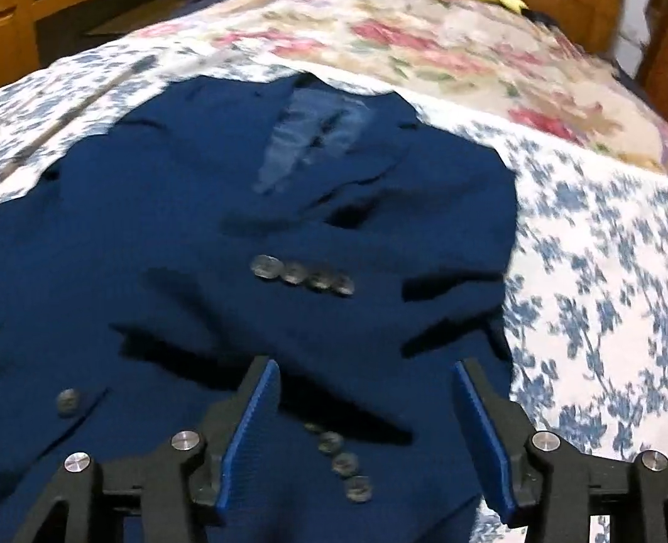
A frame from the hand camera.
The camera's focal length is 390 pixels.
Question: farther from camera: the surface at x=310, y=77 or the surface at x=185, y=186?
Answer: surface at x=310, y=77

Question: the depth at the blue-flowered sheet near x=620, y=248 in centimetres?
Answer: 39.5

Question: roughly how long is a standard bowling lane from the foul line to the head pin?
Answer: about 60 feet

Question: hey which is further back, the surface at x=53, y=246 or the surface at x=548, y=219
Answer: surface at x=548, y=219

Question: How far is the surface at x=97, y=271 from where the picture was taken in centimetres?
Answer: 28.2

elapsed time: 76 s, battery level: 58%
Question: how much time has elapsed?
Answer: 76 seconds have elapsed.

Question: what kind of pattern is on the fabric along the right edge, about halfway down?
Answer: it has a blue floral and leafy print on a white background.

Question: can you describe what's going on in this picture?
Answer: a navy jacket with shiny buttons is laid out on a bed covered with floral fabrics. two dark gripper fingers with blue inner pads reach in from the bottom of the frame, and there's some brown wood in the upper corners.

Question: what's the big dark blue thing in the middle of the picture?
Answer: a suit jacket

